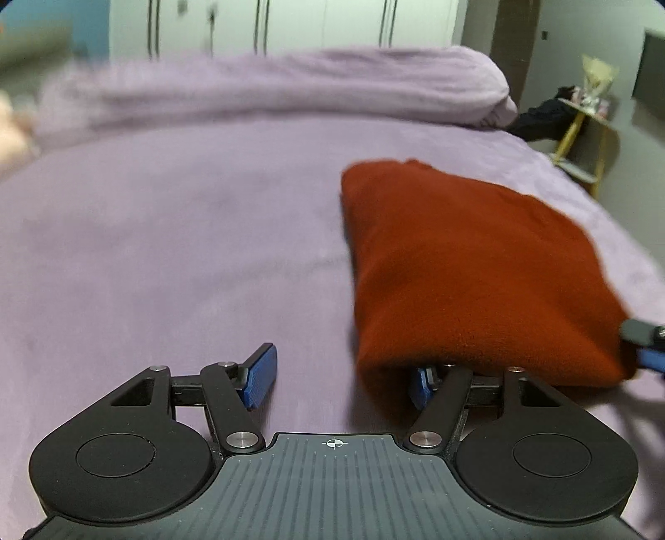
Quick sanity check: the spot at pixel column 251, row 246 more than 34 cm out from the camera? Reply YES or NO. NO
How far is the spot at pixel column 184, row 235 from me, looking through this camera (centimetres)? 25.3 cm
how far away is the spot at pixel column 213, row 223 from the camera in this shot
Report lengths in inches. 10.6 in
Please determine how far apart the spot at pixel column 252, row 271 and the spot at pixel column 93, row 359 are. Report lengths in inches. 5.2 in
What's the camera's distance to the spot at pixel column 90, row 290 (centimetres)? 19.1 cm
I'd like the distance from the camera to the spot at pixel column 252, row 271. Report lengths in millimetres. 222 mm
